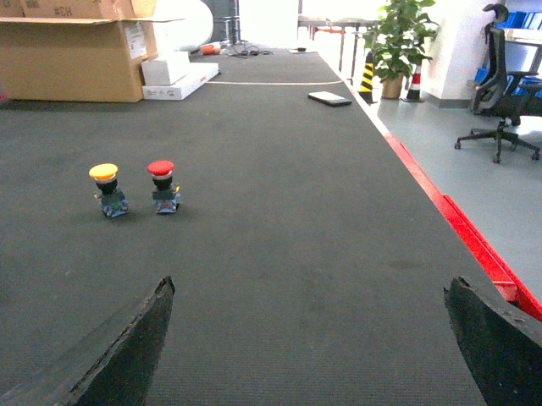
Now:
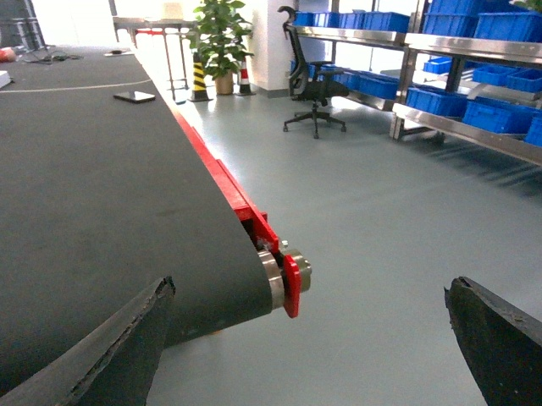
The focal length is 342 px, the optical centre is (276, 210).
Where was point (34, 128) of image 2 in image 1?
[240, 123]
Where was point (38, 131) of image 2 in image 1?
[244, 126]
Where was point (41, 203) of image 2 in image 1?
[257, 214]
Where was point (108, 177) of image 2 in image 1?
[320, 194]
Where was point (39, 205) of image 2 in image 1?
[255, 216]
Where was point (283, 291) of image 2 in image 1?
out of view
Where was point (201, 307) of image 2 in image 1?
out of view
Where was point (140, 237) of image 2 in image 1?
[374, 294]
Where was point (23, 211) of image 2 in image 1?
[241, 221]
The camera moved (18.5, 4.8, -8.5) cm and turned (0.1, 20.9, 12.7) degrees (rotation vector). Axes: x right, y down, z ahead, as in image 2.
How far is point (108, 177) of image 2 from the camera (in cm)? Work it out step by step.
In image 1: (320, 194)
Lens distortion: small
Without the rotation = (320, 194) rotated by (-0.1, -20.9, -12.7) degrees = (190, 199)
Parallax in x = 190 - 108 = 82 px
Pixels from centre = 190 - 276 = -86 px
Depth = (focal length * move right - pixels from centre * move ahead) / parallax = (342 * 18.5 - (-86) * (-8.5)) / 82 = (6327 - 731) / 82 = 5596 / 82 = 68.2 cm
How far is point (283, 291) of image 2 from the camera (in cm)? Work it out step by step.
In image 1: out of view, so can't triangulate
Depth: about 46.8 cm
